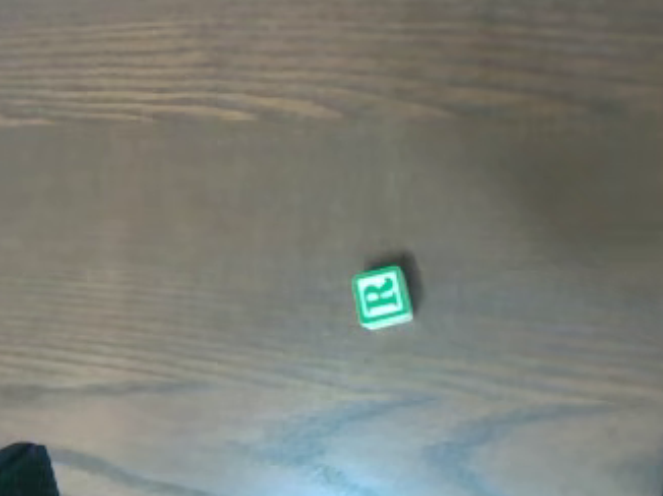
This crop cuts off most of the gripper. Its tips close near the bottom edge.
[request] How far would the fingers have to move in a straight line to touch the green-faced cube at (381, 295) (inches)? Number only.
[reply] 11
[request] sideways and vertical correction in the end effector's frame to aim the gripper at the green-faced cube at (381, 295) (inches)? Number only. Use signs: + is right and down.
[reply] [1, 5]
